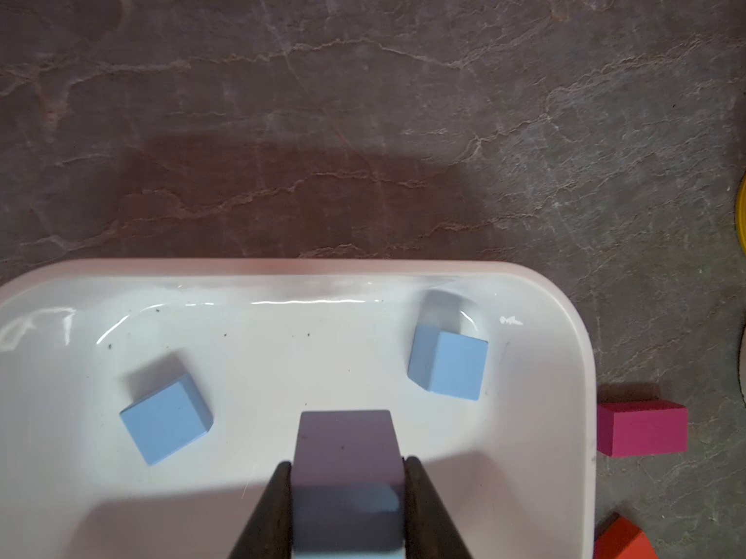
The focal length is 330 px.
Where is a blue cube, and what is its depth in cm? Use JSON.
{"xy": [450, 356], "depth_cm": 16.7}
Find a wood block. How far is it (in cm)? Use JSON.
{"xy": [645, 427], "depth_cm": 21.4}
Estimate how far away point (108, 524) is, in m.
0.16
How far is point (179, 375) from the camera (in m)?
0.17
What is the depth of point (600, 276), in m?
0.22
